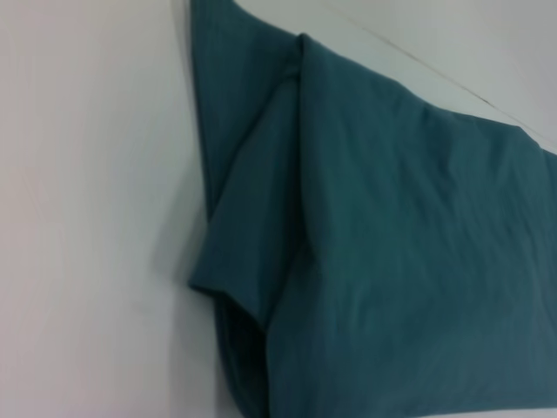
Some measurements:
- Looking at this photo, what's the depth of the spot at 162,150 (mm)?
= 232
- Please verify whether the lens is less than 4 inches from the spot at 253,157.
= No.
